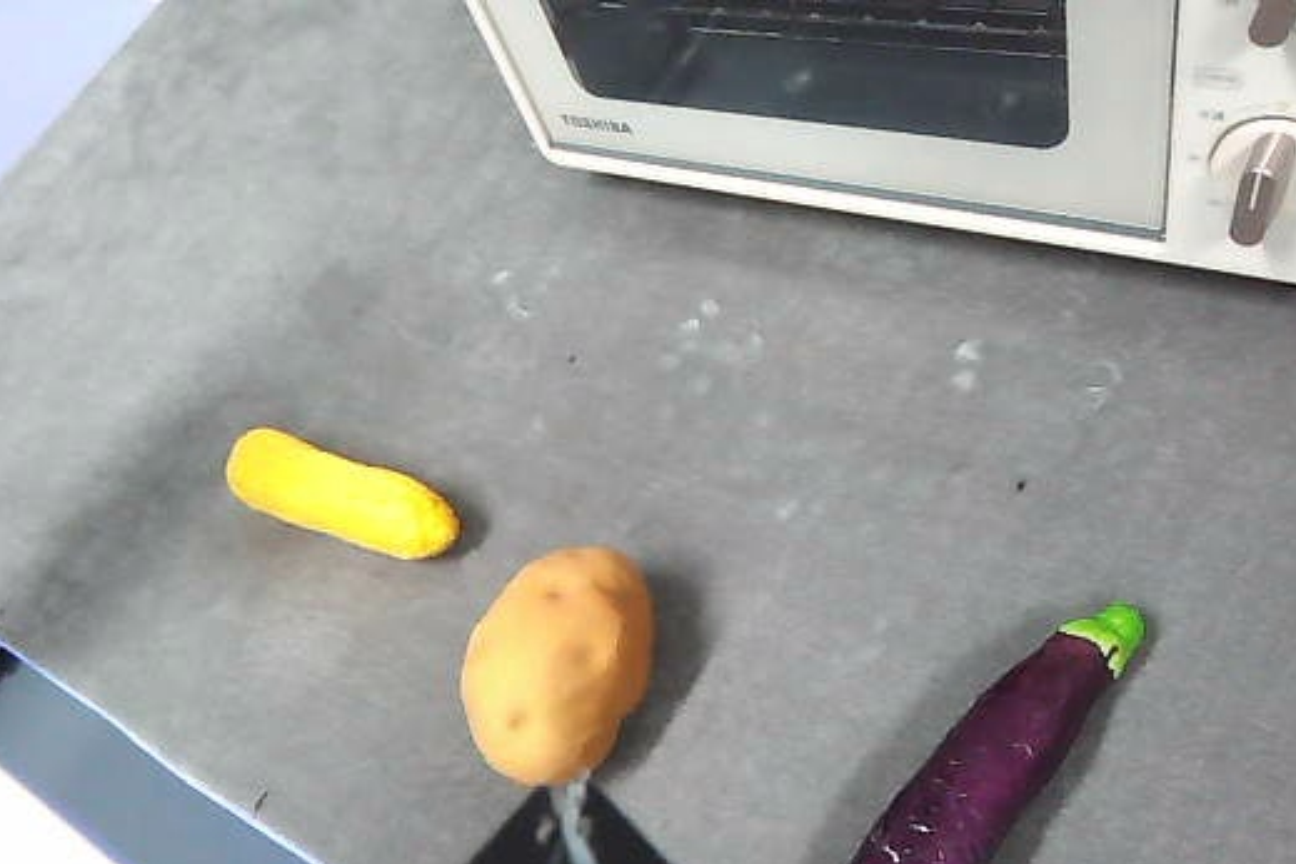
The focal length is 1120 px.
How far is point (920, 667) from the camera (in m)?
0.400
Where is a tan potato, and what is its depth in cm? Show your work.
Pixel: (560, 648)
Edges: (497, 767), (622, 554)
Size in pixels = √((622 − 497)² + (767 − 554)²) = 247 px
Physical size ≈ 9.2 cm
Depth = focal length × physical size / size in pixels = 1120 × 9.2 / 247 = 41.7 cm
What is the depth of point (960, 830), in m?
0.336
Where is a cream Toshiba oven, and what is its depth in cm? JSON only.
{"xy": [1164, 131], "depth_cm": 36.4}
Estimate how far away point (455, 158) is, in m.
0.642
